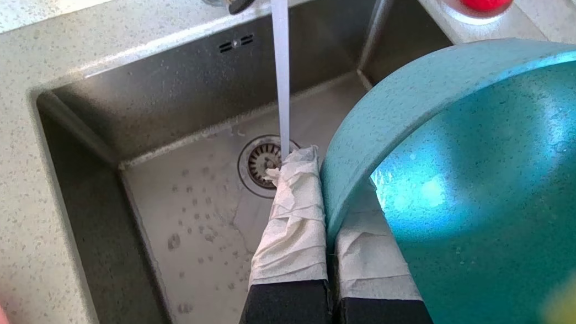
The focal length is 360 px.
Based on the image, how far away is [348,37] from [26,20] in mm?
450

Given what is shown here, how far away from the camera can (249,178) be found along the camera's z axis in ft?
1.990

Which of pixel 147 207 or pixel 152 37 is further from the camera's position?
pixel 147 207

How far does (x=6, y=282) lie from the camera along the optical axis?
0.313 meters

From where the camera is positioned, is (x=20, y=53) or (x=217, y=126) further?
(x=217, y=126)

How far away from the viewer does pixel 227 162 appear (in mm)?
615

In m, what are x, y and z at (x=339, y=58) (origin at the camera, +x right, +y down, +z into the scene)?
(0.091, -0.181, 0.639)

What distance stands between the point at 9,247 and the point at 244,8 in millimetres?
345

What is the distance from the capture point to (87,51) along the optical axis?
429 mm

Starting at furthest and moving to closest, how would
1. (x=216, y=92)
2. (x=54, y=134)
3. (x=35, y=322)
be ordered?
(x=216, y=92)
(x=54, y=134)
(x=35, y=322)

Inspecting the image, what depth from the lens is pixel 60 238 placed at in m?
0.333

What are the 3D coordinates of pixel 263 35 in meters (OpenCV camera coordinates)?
(-0.034, -0.176, 0.504)

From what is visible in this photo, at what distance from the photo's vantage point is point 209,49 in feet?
1.582

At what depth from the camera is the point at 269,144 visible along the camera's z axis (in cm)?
63.3

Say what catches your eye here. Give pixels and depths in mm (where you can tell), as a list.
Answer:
- drain strainer (256, 161): 619 mm
- water stream (279, 57)

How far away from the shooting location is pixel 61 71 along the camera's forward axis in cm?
41.6

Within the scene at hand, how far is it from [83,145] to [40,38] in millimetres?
138

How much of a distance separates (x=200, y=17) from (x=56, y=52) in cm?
17.6
